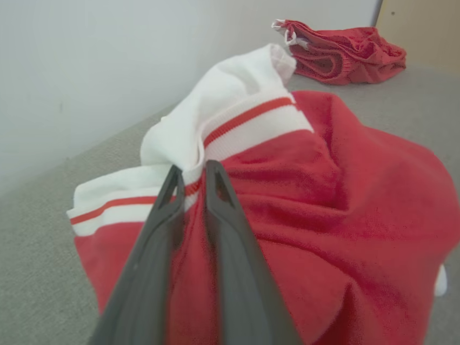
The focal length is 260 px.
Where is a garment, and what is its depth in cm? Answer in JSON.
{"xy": [346, 56], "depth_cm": 32.8}
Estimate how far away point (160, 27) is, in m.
0.47
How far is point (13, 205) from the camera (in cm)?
23.3
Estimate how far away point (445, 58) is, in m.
0.96
